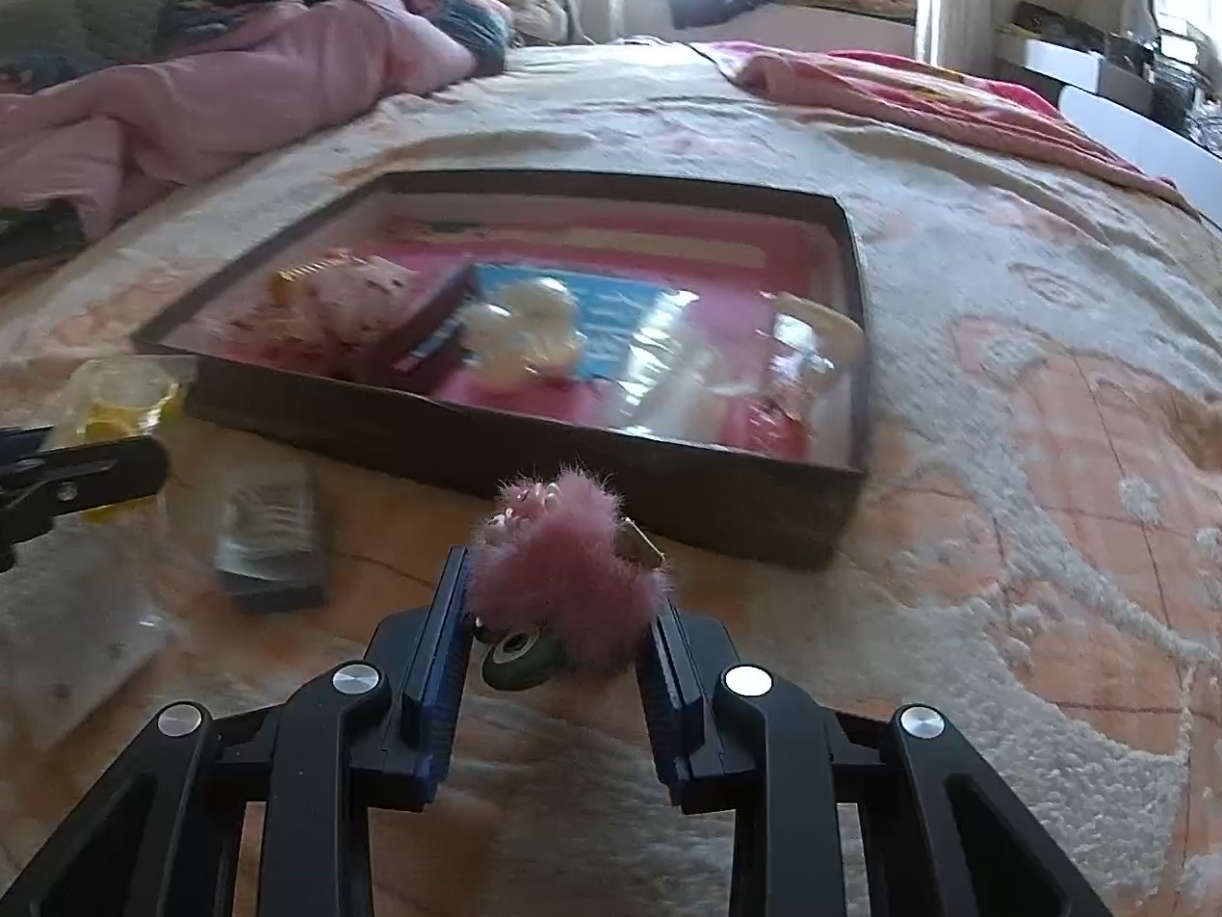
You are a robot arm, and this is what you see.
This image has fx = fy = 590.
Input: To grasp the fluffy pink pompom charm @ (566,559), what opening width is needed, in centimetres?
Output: 3.2
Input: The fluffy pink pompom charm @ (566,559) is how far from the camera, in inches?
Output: 3.6
